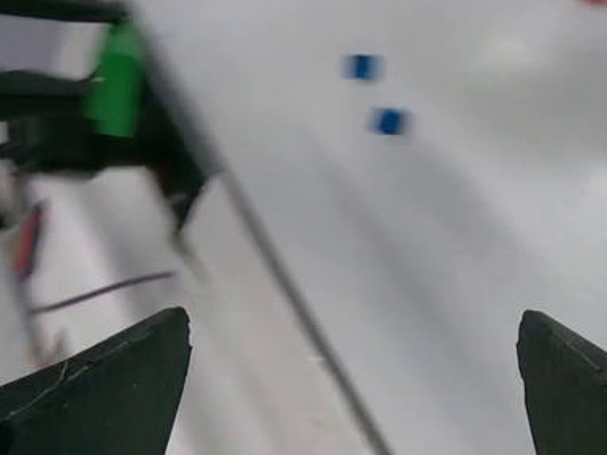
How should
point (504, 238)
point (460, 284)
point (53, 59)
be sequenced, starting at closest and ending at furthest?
point (504, 238), point (460, 284), point (53, 59)

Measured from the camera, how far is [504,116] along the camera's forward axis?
33.1 centimetres

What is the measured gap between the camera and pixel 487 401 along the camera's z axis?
0.354m

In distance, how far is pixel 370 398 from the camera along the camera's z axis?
438 mm

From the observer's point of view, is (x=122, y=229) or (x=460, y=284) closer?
(x=460, y=284)

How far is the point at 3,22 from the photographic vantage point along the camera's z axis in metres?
0.824

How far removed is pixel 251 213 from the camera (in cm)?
54.2

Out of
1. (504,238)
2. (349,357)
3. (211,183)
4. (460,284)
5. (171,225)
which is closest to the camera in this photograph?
(504,238)

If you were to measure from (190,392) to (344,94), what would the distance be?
1.259 feet

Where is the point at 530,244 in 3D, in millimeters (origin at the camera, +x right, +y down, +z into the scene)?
(122, 9, 324)

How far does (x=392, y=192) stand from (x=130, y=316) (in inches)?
18.84

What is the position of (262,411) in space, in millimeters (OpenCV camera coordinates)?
(-36, 163, 553)

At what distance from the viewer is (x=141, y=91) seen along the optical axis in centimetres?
65.1

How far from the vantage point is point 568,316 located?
12.16 inches

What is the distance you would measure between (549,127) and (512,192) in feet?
0.133

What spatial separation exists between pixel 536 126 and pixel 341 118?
0.157 meters

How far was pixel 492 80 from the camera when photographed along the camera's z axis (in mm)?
337

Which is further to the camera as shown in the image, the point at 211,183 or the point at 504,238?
the point at 211,183

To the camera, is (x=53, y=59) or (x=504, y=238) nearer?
(x=504, y=238)

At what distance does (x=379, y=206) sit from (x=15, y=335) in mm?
2472

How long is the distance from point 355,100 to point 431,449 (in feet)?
0.779

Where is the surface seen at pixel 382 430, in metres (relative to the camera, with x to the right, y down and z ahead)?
(0.056, 0.143, 0.430)

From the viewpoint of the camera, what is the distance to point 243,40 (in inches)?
20.84
